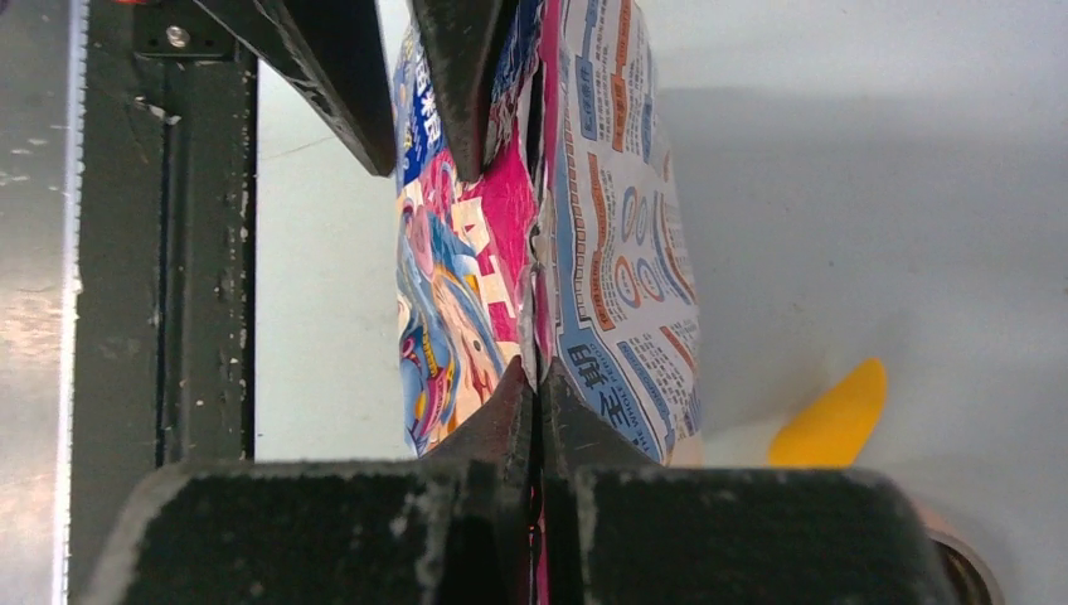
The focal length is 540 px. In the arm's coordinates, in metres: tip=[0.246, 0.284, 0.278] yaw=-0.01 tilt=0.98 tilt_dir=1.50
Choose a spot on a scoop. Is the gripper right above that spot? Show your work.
Scoop: pixel (821, 440)
Spot straight below the gripper: (513, 359)
Gap right in the image ≈ 0.218 m
Gap up in the image ≈ -0.060 m
Image right, in the arm's axes = (cos(yaw), sin(yaw)) = (cos(-0.01), sin(-0.01)) = (1.000, -0.010)
Image up, in the arm's axes = (-sin(yaw), cos(yaw)) = (0.010, 1.000)
Move = gap right × image right + gap up × image up = 0.218 × (1.000, -0.010) + (-0.060) × (0.010, 1.000) = (0.217, -0.062) m
New position = tip + move = (0.246, 0.284) + (0.217, -0.062) = (0.463, 0.222) m
Distance to move = √(0.217² + (-0.062)²) = 0.226 m
Lined up (within 0.02 m)? 0.226 ≥ 0.02, so no
